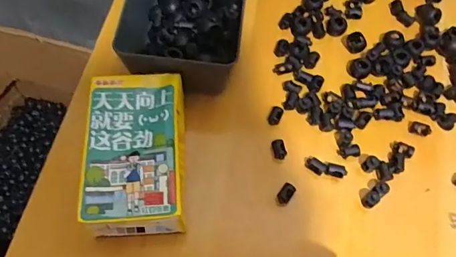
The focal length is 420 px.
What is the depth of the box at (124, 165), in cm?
29.3
